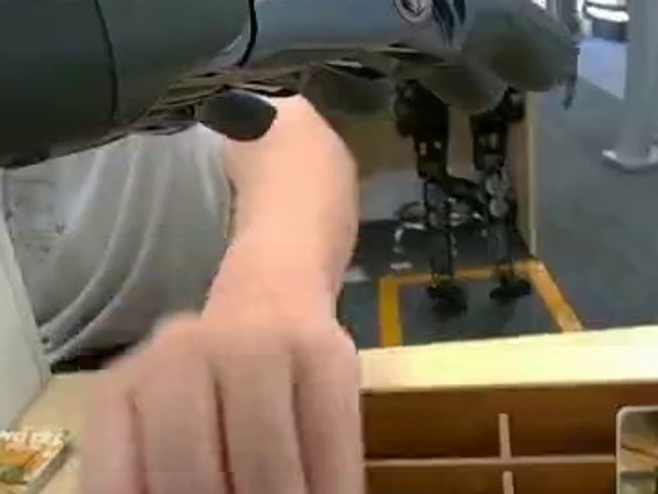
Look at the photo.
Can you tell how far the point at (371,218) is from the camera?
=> 2.968 m
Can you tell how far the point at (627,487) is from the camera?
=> 0.278 m
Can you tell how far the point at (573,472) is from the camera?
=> 0.293 m
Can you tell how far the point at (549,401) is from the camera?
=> 0.328 m
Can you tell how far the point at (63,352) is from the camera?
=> 0.735 m
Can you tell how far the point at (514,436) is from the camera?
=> 0.334 m
